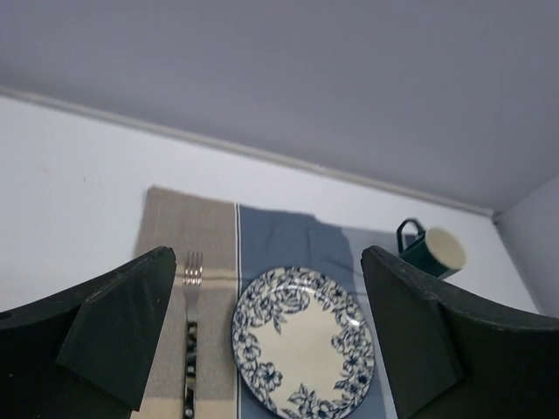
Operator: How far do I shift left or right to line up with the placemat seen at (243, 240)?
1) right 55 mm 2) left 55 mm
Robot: 2) left 55 mm
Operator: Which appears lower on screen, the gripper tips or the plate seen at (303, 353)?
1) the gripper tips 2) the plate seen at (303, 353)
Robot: 2) the plate seen at (303, 353)
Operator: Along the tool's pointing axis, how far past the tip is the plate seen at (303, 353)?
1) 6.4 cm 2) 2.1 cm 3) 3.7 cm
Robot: 1) 6.4 cm
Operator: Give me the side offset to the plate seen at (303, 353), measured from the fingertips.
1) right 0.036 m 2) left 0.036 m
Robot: 1) right 0.036 m
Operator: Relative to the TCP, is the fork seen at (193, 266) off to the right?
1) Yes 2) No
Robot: 2) No
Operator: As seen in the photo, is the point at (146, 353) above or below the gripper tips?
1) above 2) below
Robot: 2) below
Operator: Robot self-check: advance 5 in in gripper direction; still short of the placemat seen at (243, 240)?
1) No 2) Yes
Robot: 2) Yes
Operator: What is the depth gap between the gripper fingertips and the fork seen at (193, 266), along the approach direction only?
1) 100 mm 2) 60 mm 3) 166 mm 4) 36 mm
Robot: 3) 166 mm
